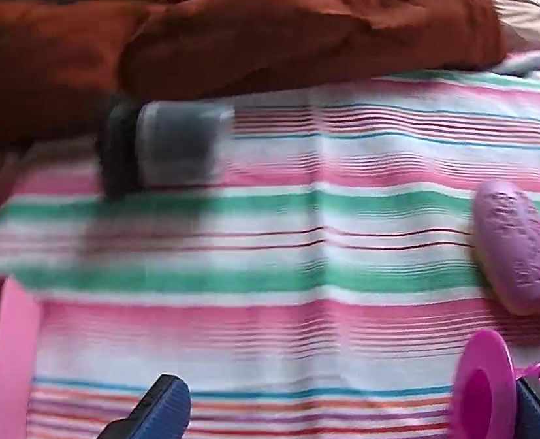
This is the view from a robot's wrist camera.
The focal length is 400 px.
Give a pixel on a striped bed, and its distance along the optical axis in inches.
column 284, row 225, 7.8 in
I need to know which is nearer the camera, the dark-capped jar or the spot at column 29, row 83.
The dark-capped jar
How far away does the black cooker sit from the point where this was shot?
I can't see the black cooker here.
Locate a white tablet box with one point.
This image doesn't seem to have a white tablet box in it.
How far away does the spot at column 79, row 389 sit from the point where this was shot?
5.9 in
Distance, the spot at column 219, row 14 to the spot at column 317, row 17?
2.5 in
